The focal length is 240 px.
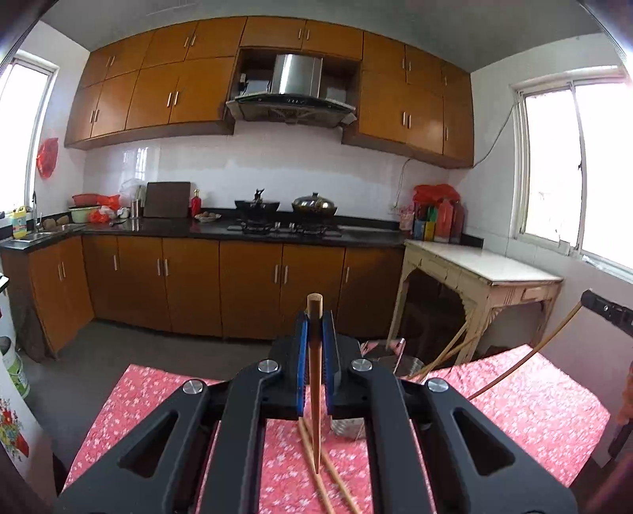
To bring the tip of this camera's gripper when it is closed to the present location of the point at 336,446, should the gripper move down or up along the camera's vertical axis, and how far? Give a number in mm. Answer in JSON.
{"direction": "down", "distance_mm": 270}

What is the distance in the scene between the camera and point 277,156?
1.72 metres

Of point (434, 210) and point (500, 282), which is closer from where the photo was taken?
point (500, 282)

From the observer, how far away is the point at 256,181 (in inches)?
68.56

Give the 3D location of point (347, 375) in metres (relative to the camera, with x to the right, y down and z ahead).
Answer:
(0.011, 0.039, 0.074)

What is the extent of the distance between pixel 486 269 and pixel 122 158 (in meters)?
2.63

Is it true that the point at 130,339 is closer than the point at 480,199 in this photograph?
Yes

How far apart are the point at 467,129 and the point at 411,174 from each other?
26.65 inches

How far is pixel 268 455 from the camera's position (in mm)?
275

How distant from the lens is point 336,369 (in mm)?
73

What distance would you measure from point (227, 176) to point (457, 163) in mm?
1851

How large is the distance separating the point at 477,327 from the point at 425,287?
0.75 m

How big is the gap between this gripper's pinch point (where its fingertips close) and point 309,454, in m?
0.31

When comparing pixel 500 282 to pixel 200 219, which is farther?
pixel 200 219

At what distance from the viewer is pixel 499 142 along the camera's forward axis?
51.41 inches

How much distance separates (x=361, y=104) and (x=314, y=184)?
28.01 inches

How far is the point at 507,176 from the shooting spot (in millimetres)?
1282

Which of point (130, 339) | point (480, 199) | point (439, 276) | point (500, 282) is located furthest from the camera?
point (480, 199)

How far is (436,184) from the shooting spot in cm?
199.3

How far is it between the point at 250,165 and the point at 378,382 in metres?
1.86

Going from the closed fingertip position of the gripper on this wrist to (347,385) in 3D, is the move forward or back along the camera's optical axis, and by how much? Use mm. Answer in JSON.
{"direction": "back", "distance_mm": 60}

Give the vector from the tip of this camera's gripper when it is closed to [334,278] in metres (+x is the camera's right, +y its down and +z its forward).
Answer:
(0.113, 0.093, 1.322)

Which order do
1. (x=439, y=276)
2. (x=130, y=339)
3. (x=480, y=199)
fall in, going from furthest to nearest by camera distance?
(x=480, y=199) > (x=130, y=339) > (x=439, y=276)

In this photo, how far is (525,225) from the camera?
4.089 ft

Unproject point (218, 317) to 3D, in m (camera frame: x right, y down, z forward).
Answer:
(-0.604, 0.372, 1.396)

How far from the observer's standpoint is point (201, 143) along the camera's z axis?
5.234 ft

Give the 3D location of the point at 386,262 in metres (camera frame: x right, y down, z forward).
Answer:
(0.439, 0.033, 1.483)
